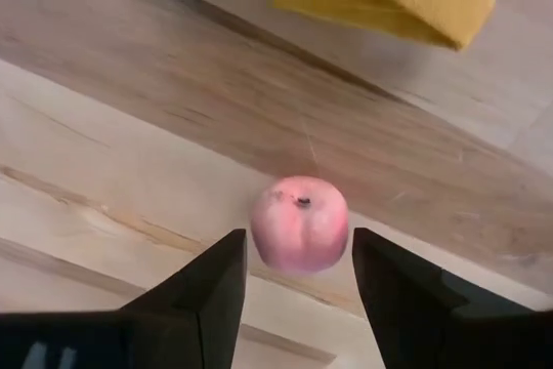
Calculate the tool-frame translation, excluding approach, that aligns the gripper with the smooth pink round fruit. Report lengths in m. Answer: left by 0.003, then up by 0.013
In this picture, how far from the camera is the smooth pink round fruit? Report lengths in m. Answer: 0.094
